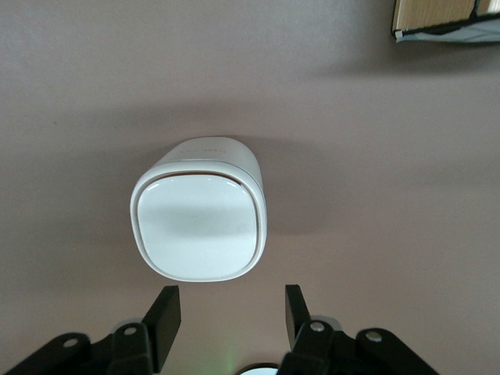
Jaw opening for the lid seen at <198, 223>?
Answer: 118 millimetres, roughly.
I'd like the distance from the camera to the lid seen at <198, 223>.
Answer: The lid seen at <198, 223> sits about 293 millimetres away.
